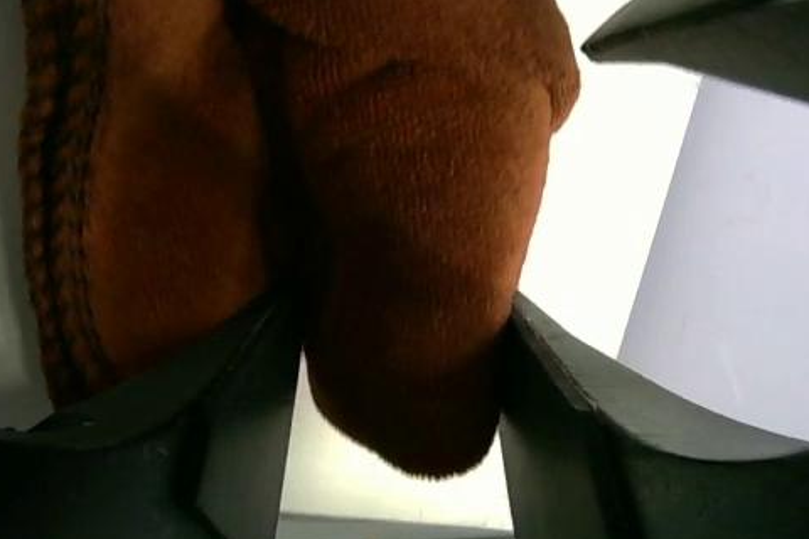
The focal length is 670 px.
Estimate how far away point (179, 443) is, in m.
0.070
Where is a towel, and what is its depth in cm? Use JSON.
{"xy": [302, 68], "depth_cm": 10.3}
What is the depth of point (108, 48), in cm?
9.8
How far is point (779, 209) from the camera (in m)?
0.654
